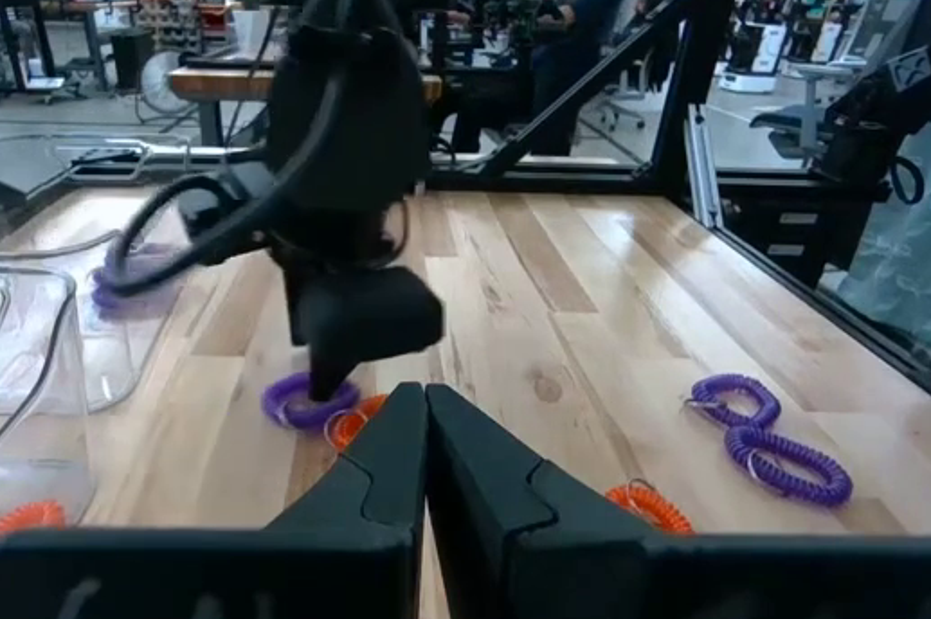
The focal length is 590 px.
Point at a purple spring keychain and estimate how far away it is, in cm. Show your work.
Position in the image: (296, 414)
Edges: (263, 393), (347, 410)
Apparent size = √((347 - 263)² + (410 - 393)²) = 86 px
True size ≈ 5.3 cm
Depth = focal length × true size / apparent size = 590 × 5.3 / 86 = 36.4 cm
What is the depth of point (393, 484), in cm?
6.7
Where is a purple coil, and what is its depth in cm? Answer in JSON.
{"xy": [748, 441], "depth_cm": 31.9}
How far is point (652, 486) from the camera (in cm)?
29.1
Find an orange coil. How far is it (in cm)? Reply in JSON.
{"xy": [659, 508], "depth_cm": 26.9}
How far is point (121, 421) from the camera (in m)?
0.325
